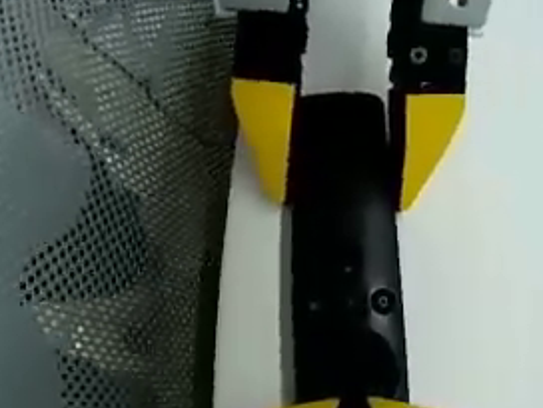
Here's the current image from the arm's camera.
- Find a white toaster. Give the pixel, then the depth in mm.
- No white toaster visible
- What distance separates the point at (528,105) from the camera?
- About 164mm
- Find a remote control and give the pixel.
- (346,271)
